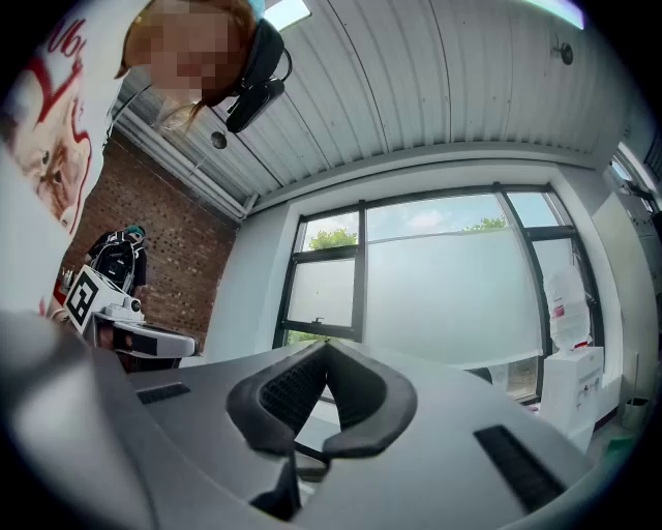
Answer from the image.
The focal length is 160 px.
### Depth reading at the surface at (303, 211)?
around 2.20 meters

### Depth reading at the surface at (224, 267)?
around 2.21 meters

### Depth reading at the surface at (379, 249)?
around 1.62 meters

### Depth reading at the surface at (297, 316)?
around 1.67 meters

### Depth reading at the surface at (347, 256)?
around 1.68 meters

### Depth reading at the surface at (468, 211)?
around 1.35 meters

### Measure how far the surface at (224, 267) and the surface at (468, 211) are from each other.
around 3.38 meters

